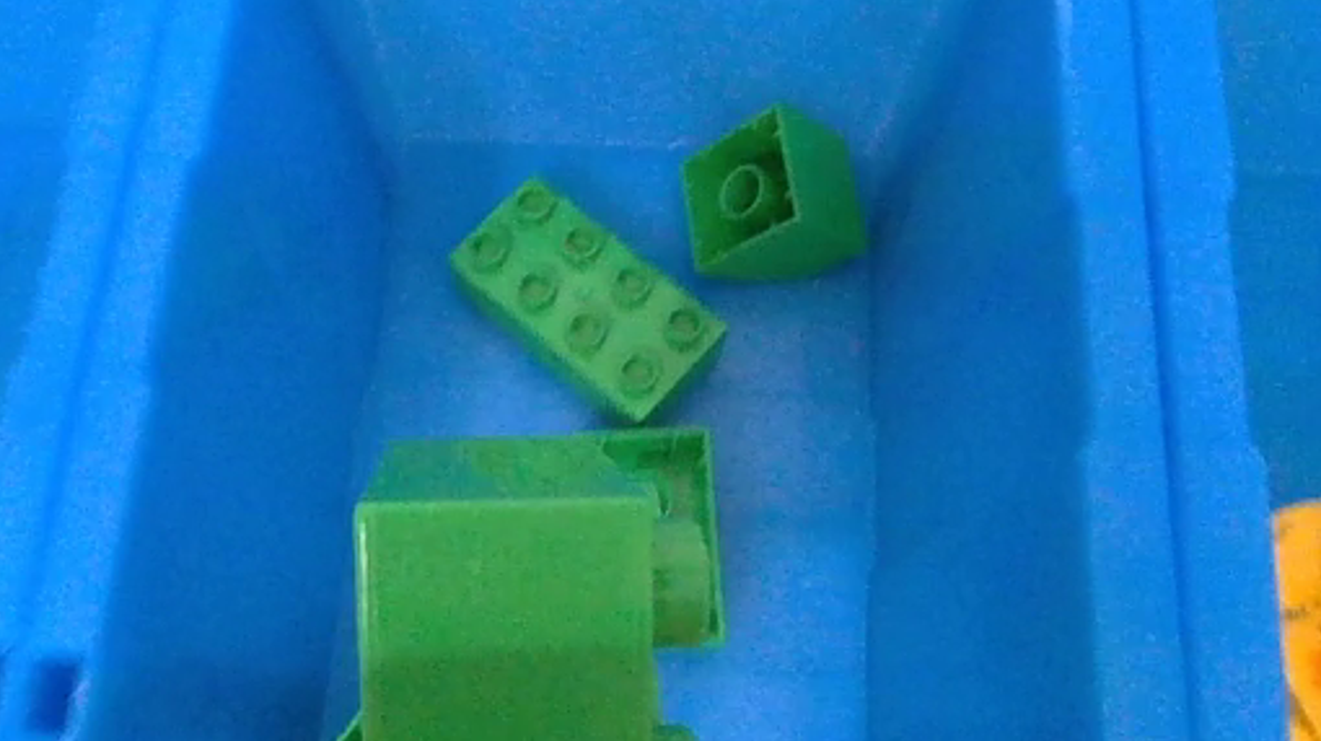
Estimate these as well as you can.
The estimated width of the flat green brick at (x=586, y=296) is 3.3 cm.
The physical length of the flat green brick at (x=586, y=296) comes to roughly 6.4 cm.
The small green block at (x=767, y=187) appears at a camera distance of 24.4 cm.
The distance between the lens and the flat green brick at (x=586, y=296) is 24.5 cm.
